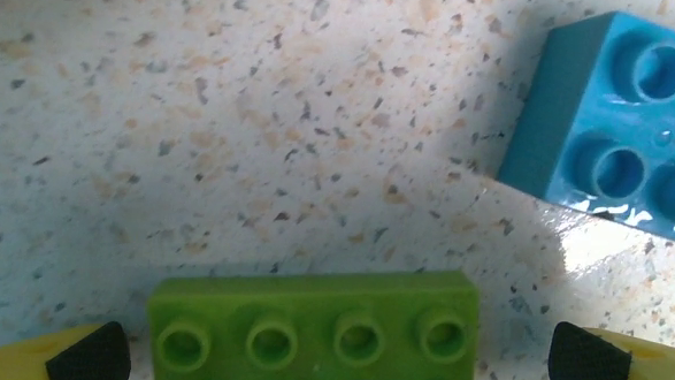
Someone behind the camera is looking at the blue brick at 611,128. Which way should they turn their head to see the lime lego at 311,371, right or left? Answer in JSON.
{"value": "left"}
If a left-to-right scan line sweeps across the photo, does it pass the gripper after or before the blue brick at 611,128? Answer in JSON.
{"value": "before"}
